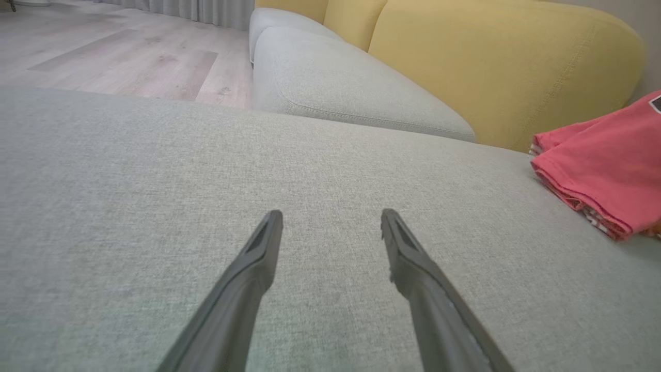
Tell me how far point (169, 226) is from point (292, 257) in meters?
0.073

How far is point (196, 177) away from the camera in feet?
0.588

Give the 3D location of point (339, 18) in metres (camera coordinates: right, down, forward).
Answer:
(0.065, -1.365, 1.890)

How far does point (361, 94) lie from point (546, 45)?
0.453 metres

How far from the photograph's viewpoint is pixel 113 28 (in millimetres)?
1816

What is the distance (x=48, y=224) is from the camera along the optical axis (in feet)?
0.410

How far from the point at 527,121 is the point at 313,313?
74.2cm

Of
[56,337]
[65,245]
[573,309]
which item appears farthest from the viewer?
[573,309]

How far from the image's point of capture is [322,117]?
0.512m

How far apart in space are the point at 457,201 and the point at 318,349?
0.616 ft

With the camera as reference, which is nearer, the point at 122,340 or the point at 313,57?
the point at 122,340

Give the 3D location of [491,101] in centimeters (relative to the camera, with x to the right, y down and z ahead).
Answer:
(44.6, -26.6, 68.3)

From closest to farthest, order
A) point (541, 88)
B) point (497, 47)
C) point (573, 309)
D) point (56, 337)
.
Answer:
1. point (56, 337)
2. point (573, 309)
3. point (541, 88)
4. point (497, 47)

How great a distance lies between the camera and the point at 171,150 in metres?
0.198

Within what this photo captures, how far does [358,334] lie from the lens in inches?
4.85

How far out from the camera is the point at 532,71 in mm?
589

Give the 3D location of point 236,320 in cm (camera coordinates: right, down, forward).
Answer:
(-2.3, 3.1, 6.2)

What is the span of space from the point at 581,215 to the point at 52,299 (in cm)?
47.3

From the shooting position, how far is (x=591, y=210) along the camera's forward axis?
11.52 inches

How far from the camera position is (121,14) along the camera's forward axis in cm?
224.8

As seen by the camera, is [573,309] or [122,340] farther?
[573,309]

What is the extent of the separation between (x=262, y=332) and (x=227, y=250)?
0.160 feet

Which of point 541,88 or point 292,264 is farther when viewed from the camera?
point 541,88
